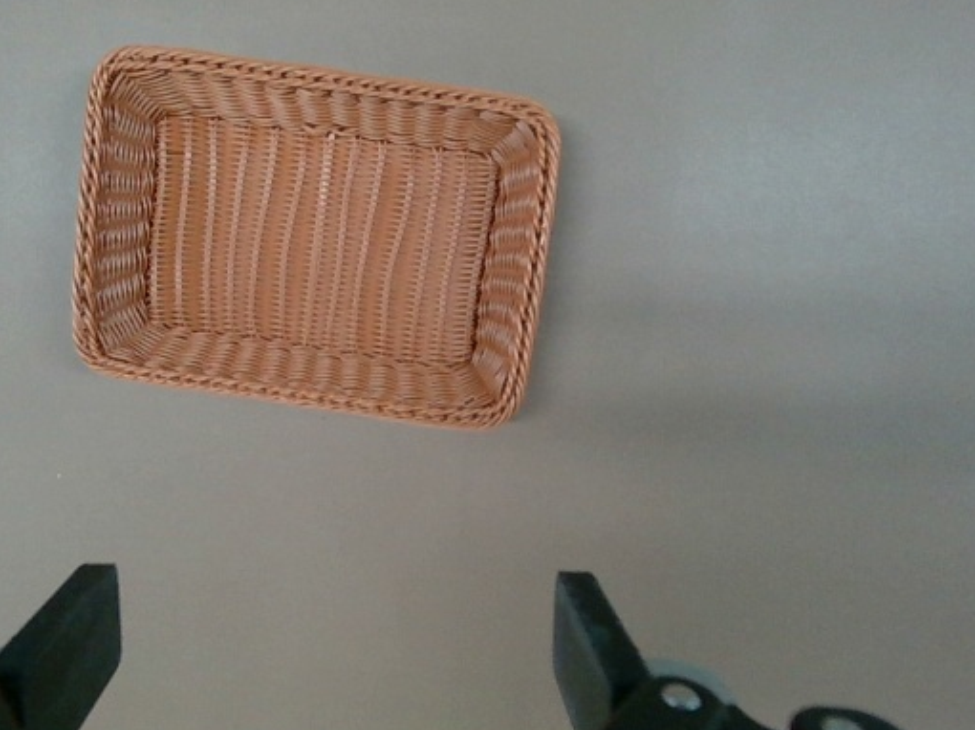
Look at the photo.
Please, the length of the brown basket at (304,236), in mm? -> I'd guess 344 mm.
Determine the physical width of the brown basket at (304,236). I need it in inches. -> About 9.6 in.
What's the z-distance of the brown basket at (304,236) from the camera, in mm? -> Around 602 mm.
